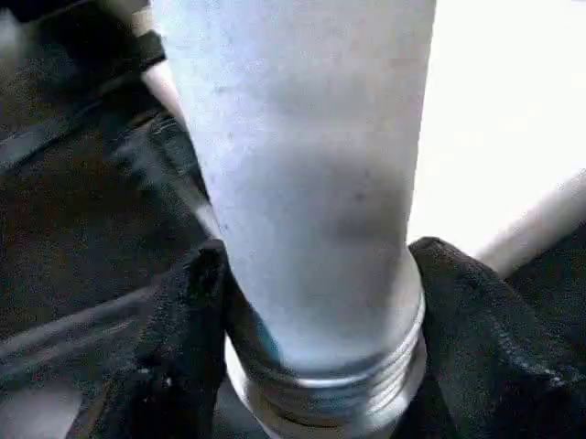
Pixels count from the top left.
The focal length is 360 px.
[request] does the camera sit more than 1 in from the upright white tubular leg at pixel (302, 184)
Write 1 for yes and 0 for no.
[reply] 1
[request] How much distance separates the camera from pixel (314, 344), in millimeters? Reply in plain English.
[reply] The distance between the lens and pixel (314, 344) is 82 mm.
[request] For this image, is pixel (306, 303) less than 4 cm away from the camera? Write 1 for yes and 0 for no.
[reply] 0
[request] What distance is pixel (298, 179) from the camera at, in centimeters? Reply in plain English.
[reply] From where the picture was taken, pixel (298, 179) is about 6.1 cm away.
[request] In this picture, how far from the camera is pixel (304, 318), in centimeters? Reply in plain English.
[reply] Pixel (304, 318) has a depth from the camera of 7.8 cm.
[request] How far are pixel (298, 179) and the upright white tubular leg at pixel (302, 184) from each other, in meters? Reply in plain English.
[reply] The upright white tubular leg at pixel (302, 184) lies at a distance from pixel (298, 179) of about 0.001 m.
